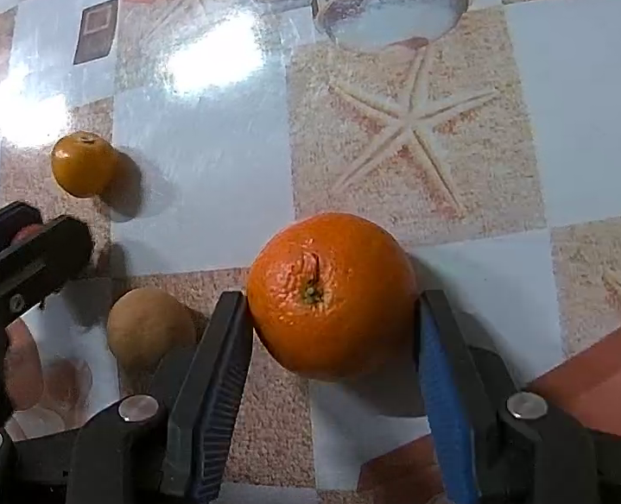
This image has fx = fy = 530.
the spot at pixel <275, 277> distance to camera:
11.2 centimeters
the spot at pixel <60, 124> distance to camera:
18.1 centimeters
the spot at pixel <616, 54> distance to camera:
11.7 centimeters
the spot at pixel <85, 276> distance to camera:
17.0 centimeters
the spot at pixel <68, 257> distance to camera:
15.2 centimeters
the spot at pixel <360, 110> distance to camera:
14.1 centimeters
